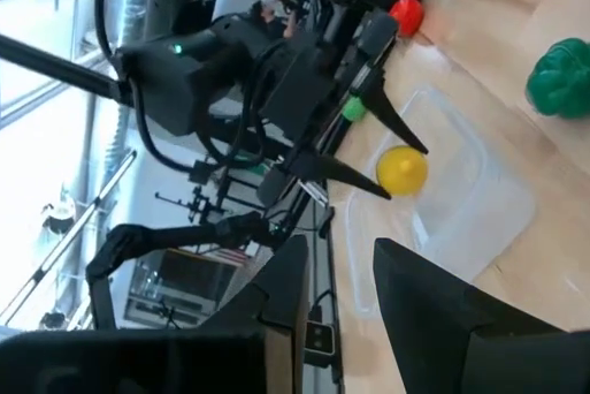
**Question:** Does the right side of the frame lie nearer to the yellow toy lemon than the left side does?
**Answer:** yes

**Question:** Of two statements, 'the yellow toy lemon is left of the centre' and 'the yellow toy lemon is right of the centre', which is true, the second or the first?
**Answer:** the second

